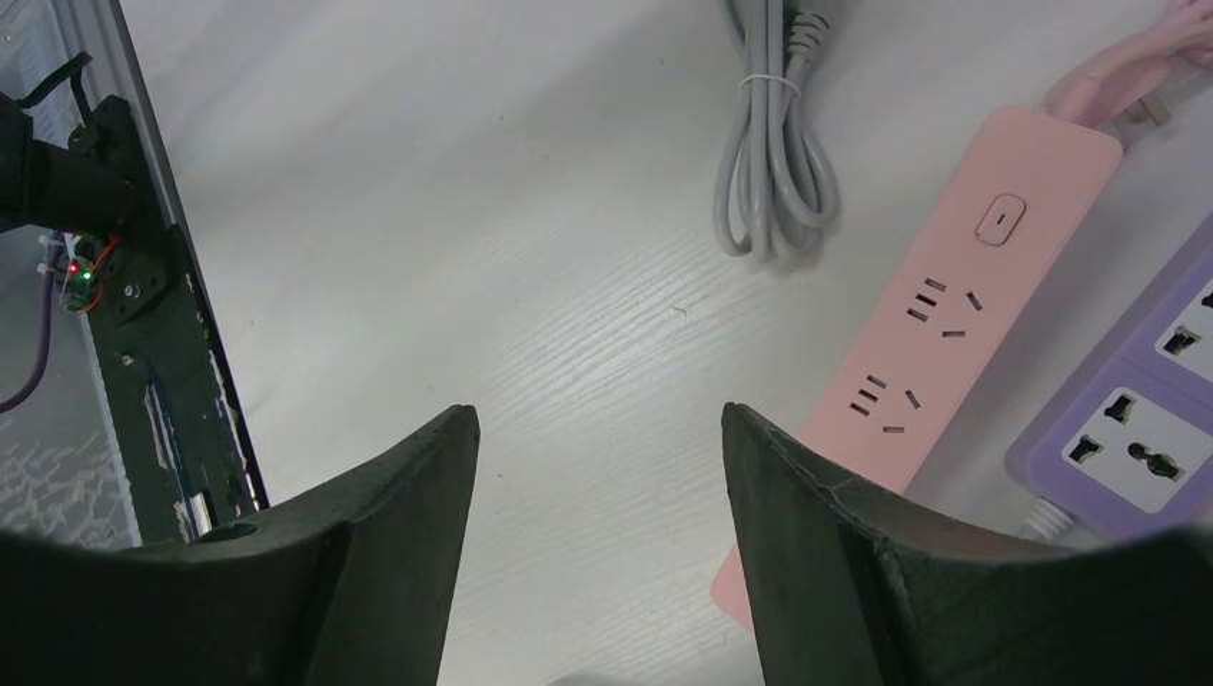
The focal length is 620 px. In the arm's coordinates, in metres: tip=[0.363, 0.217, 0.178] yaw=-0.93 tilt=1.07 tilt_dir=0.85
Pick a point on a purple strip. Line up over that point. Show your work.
Purple strip: pixel (1130, 415)
Spot straight below the gripper: (721, 423)
Offset right in the image ~ 0.153 m
Offset up in the image ~ 0.002 m
Image right, in the arm's axes = (cos(yaw), sin(yaw)) = (cos(-0.93), sin(-0.93)) = (0.598, -0.802)
Image up, in the arm's axes = (-sin(yaw), cos(yaw)) = (0.802, 0.598)
Move = offset right * image right + offset up * image up = 0.153 * (0.598, -0.802) + 0.002 * (0.802, 0.598) = (0.093, -0.122) m
Goal = tip + move = (0.363, 0.217) + (0.093, -0.122) = (0.456, 0.095) m
Distance to move = sqrt(0.093**2 + (-0.122)**2) = 0.153 m
Lined up before moving (within 0.02 m)? 0.153 >= 0.02, so no
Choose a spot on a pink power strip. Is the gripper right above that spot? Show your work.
Pink power strip: pixel (950, 329)
Spot straight below the gripper: (721, 423)
Offset right in the image ~ 0.095 m
Offset up in the image ~ 0.033 m
Image right, in the arm's axes = (cos(yaw), sin(yaw)) = (cos(-0.93), sin(-0.93)) = (0.598, -0.802)
Image up, in the arm's axes = (-sin(yaw), cos(yaw)) = (0.802, 0.598)
Move = offset right * image right + offset up * image up = 0.095 * (0.598, -0.802) + 0.033 * (0.802, 0.598) = (0.083, -0.056) m
Goal = tip + move = (0.363, 0.217) + (0.083, -0.056) = (0.446, 0.161) m
Distance to move = sqrt(0.083**2 + (-0.056)**2) = 0.100 m
Lined up (within 0.02 m)? 0.100 >= 0.02, so no
